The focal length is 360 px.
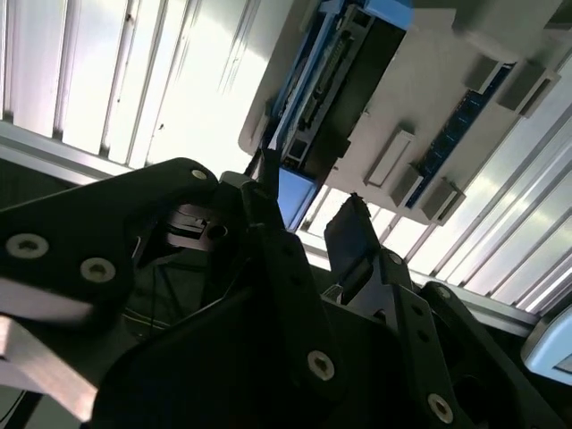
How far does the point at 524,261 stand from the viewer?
38.8 centimetres

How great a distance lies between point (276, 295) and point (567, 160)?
0.374 m

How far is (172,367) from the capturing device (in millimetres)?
60

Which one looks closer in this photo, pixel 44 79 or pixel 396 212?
pixel 44 79

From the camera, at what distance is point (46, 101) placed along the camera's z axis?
0.954ft

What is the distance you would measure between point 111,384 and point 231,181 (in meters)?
0.075

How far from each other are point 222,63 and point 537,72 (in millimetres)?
241

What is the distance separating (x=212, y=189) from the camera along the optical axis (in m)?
0.105

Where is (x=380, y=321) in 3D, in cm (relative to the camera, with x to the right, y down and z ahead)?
(2.5, 2.8, 9.3)

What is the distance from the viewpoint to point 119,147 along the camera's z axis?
1.031ft

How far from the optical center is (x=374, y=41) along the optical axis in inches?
5.18

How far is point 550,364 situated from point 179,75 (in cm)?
52.2

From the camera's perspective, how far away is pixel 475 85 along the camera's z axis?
10.69 inches

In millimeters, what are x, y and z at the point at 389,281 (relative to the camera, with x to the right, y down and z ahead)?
(32, 21, 107)

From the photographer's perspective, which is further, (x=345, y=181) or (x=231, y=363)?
(x=345, y=181)

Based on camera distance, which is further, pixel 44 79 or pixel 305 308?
pixel 44 79

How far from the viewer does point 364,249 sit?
125mm

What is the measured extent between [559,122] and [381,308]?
0.320 meters

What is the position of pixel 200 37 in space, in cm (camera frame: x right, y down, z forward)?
(-6.4, -13.5, 27.0)

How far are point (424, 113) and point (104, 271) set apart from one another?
0.953 ft

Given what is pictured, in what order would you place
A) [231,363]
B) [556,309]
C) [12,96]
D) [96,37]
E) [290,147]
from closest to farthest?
[231,363] → [290,147] → [96,37] → [12,96] → [556,309]

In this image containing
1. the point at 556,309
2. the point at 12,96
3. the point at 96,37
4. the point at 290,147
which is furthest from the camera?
the point at 556,309

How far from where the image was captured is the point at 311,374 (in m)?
0.060
